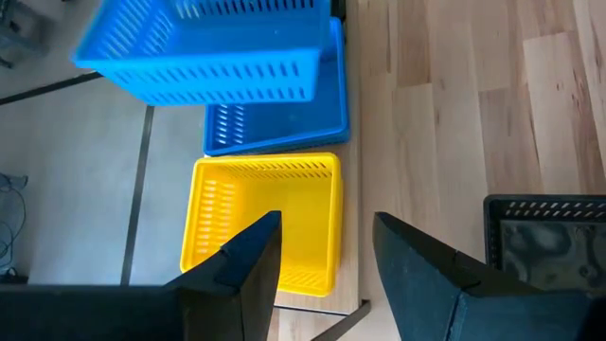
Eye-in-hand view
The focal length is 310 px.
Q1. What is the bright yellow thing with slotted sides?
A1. It is a yellow plastic basket.

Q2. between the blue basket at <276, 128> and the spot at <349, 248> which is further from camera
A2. The blue basket is the more distant one.

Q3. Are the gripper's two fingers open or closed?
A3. The gripper's fingers are open, with a gap between them.

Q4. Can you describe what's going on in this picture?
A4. A dark two-fingered gripper reaches in from the bottom of the view, above several plastic baskets in blue, yellow and black. Wood-patterned surfaces fill the right side, while a grey surface with dark lines is on the left.

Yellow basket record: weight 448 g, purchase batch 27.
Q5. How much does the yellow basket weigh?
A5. The yellow basket weighs 448 g.

